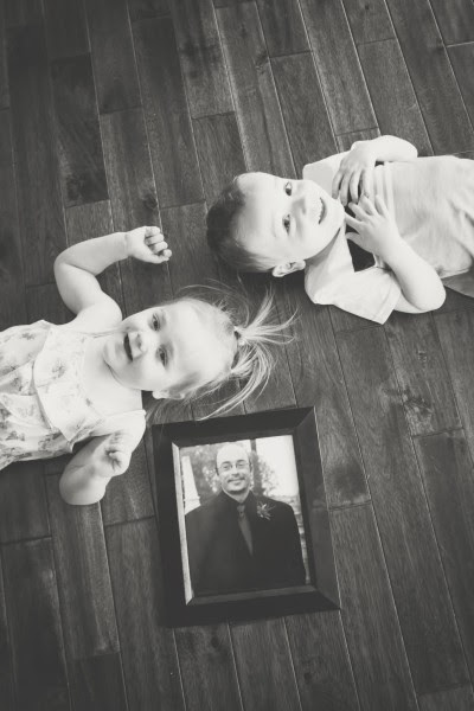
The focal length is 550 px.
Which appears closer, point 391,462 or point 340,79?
point 391,462

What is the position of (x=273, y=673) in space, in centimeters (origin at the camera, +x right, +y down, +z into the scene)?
(7, 59, 103)

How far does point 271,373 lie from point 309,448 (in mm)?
176

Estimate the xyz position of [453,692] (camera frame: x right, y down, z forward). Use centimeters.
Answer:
(40, 62, 101)

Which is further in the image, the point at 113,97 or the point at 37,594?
the point at 113,97

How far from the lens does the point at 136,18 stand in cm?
141

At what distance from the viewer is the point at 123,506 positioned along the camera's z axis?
3.61 ft

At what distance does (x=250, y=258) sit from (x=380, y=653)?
80 centimetres

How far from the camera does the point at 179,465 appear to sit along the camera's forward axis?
1.11m

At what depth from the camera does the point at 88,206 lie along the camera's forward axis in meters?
1.28

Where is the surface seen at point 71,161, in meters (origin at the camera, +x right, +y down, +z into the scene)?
(-0.39, -0.46, 1.31)

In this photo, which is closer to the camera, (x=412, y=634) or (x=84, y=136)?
(x=412, y=634)

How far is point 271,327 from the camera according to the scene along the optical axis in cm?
119

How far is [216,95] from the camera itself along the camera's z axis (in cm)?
134

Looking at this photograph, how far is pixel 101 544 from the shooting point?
108 centimetres

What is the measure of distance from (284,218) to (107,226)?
1.43ft

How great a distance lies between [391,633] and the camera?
1.04m

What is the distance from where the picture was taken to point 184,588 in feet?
3.45

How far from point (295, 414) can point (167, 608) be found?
1.48 feet

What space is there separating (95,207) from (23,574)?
800 mm

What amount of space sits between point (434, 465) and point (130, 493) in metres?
0.62
